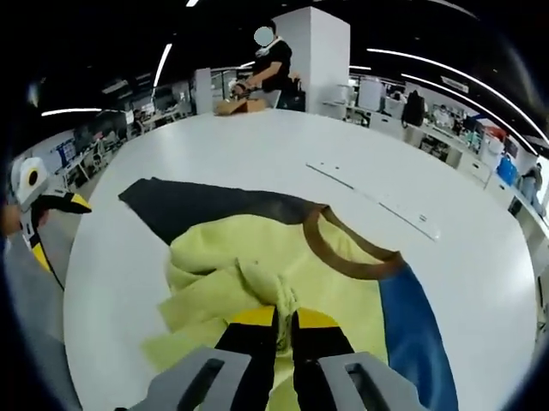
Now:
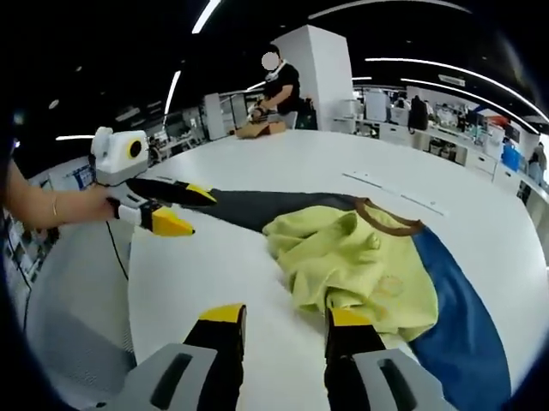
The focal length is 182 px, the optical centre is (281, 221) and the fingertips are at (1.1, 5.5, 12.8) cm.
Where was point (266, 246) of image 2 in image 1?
[166, 269]
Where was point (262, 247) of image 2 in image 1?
[162, 269]
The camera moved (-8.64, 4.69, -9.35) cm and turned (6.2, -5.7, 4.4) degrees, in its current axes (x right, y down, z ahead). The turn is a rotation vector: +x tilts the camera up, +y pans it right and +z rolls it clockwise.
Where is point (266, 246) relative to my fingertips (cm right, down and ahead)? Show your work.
Match in image 1: (166, 269)
Lens distortion: too large to triangulate
Depth by eye ≈ 26.7 cm
Right of the camera = (x - centre x) * depth / focal length = (266 - 281) * 26.7 / 182 = -2.2 cm
Down from the camera = (y - centre y) * depth / focal length = (246 - 221) * 26.7 / 182 = 3.7 cm
Offset = (right, down, depth) - fingertips = (-2.2, 3.7, 26.7) - (1.1, 5.5, 12.8) = (-3.3, -1.8, 13.9) cm
Would the fingertips close on that exact spot? no
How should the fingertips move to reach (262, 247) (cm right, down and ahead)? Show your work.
Match in image 1: (162, 269)
Lens distortion: too large to triangulate
Depth by eye ≈ 26.3 cm
Right of the camera ≈ -2.9 cm
Down from the camera ≈ 3.8 cm
Offset = (right, down, depth) - fingertips = (-2.9, 3.8, 26.3) - (1.1, 5.5, 12.8) = (-4.0, -1.7, 13.5) cm
Would the fingertips close on that exact spot? no
